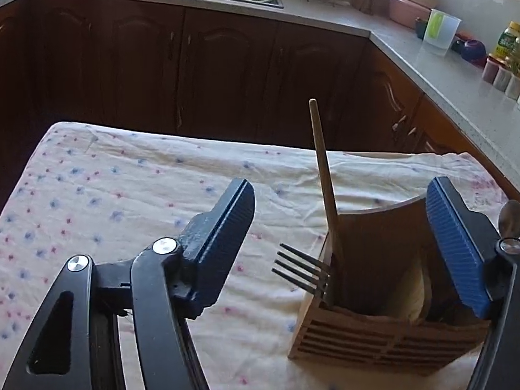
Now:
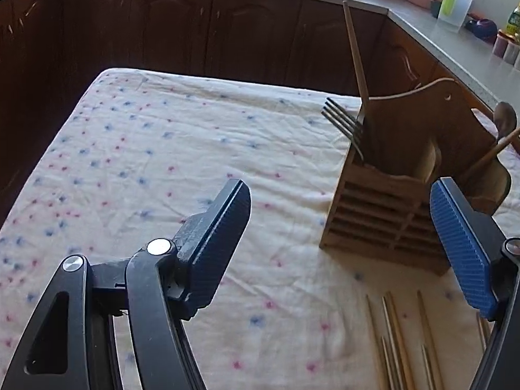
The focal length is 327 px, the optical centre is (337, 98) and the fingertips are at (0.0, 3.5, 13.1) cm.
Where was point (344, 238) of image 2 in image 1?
[316, 355]
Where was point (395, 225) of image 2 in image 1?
[374, 350]
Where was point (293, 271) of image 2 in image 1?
[260, 388]
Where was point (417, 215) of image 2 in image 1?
[399, 344]
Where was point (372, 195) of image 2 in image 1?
[346, 331]
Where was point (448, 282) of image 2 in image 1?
[433, 381]
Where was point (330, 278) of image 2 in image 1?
out of view
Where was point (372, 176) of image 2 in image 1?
[344, 319]
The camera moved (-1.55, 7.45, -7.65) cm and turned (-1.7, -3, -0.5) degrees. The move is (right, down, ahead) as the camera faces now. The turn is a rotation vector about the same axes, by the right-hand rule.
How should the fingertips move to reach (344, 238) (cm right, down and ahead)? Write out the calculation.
Match in image 1: (316, 355)
Lens distortion: too large to triangulate
Depth ~ 29.4 cm
Right of the camera ~ 0.7 cm
Down from the camera ~ 13.4 cm
Offset = (right, down, depth) - fingertips = (0.7, 13.4, 29.4) - (0.0, 3.5, 13.1) = (0.7, 9.9, 16.3) cm
Would the fingertips close on that exact spot? no
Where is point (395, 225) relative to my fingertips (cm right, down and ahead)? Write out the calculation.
Match in image 1: (374, 350)
Lens distortion: too large to triangulate
Depth ~ 27.7 cm
Right of the camera ~ 5.3 cm
Down from the camera ~ 11.5 cm
Offset = (right, down, depth) - fingertips = (5.3, 11.5, 27.7) - (0.0, 3.5, 13.1) = (5.3, 8.0, 14.6) cm
Would the fingertips close on that exact spot? no
